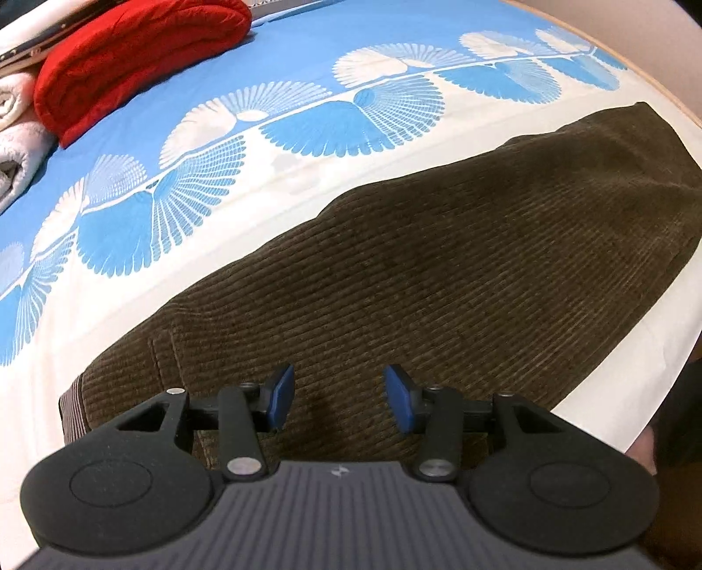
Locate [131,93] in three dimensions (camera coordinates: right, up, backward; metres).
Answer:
(-0.517, 0.489, -0.561)

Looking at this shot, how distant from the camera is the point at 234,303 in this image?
0.226 m

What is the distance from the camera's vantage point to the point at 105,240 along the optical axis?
13.46 inches

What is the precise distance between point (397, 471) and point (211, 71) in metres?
0.776

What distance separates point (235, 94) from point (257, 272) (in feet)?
1.405

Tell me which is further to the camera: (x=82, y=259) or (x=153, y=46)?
(x=153, y=46)

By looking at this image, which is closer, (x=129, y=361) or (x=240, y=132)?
(x=129, y=361)

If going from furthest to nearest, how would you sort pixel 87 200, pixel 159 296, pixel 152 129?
pixel 152 129
pixel 87 200
pixel 159 296

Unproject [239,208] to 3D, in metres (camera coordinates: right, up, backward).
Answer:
(-0.112, 0.091, -0.332)

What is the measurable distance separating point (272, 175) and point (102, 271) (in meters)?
0.240

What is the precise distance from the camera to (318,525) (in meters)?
0.045

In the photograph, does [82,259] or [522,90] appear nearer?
[82,259]

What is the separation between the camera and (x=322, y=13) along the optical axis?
683mm

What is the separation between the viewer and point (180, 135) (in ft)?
1.411

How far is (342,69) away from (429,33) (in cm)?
27.9

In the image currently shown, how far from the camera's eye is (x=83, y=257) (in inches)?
13.18

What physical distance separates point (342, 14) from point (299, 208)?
0.759 metres

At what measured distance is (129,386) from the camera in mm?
190

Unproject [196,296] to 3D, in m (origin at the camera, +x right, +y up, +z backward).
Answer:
(-0.112, -0.002, -0.233)

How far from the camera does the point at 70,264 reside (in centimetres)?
33.4

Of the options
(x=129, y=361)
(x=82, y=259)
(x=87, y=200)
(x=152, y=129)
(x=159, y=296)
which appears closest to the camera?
(x=129, y=361)

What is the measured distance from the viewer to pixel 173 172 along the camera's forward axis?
1.258 ft

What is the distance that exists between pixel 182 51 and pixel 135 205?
1.679 feet
